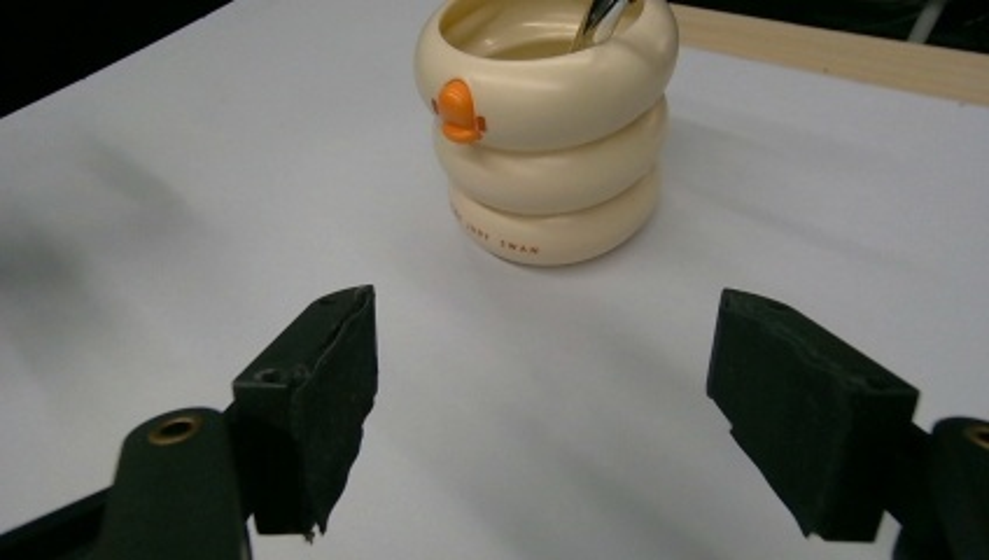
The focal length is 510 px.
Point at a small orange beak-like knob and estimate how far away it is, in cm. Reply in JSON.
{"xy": [456, 110], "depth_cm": 17.5}
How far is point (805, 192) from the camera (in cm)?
23.7
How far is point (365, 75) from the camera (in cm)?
37.5
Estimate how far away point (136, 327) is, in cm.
25.5
